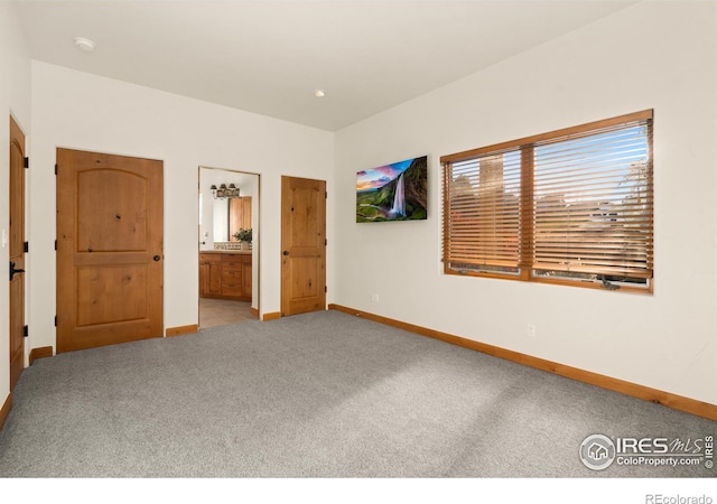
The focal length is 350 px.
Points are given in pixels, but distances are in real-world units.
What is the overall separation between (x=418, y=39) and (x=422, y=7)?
1.42ft

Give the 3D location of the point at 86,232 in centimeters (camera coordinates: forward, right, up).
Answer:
(374, -290, 21)

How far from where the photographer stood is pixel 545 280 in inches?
127

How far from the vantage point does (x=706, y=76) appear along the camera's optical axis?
2.32 metres

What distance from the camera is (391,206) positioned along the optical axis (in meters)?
4.62

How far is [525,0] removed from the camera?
102 inches

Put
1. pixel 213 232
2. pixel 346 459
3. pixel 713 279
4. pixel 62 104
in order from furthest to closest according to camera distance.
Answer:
pixel 213 232 → pixel 62 104 → pixel 713 279 → pixel 346 459

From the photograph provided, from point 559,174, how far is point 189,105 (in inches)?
167

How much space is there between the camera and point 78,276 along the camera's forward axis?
371 cm

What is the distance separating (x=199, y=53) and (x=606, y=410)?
4.48 meters

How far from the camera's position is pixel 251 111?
4867mm

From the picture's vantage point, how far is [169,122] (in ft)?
13.9

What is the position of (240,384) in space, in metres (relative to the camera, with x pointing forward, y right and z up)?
(2.83, -0.96, -1.07)

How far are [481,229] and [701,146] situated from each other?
176 cm

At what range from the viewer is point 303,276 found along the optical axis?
18.0ft

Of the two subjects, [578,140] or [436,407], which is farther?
[578,140]

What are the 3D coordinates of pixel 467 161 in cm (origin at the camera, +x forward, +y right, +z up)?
(385, 120, 99)

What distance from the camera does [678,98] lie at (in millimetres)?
2430

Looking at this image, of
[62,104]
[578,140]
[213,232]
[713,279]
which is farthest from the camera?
[213,232]

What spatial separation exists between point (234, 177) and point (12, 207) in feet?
18.0

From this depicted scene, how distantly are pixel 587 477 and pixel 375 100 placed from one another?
13.7 ft

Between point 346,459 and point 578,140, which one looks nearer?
point 346,459

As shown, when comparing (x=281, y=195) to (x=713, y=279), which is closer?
(x=713, y=279)
